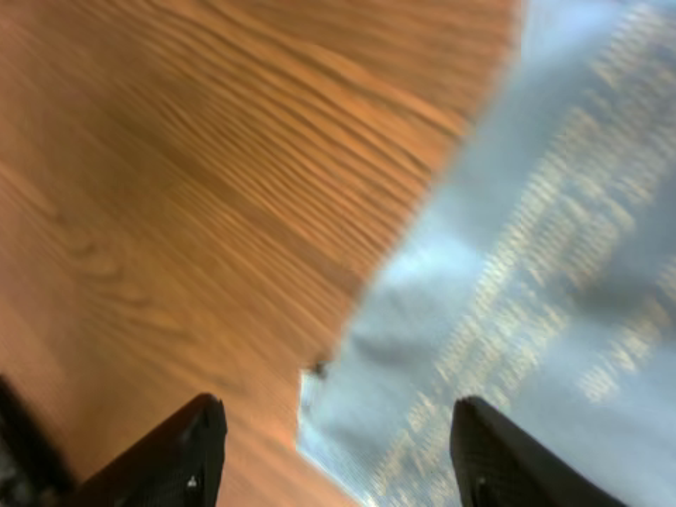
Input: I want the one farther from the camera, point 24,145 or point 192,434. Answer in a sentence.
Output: That would be point 24,145.
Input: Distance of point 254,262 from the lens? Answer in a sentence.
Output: I'd estimate 21.9 centimeters.
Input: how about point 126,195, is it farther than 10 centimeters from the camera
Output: Yep
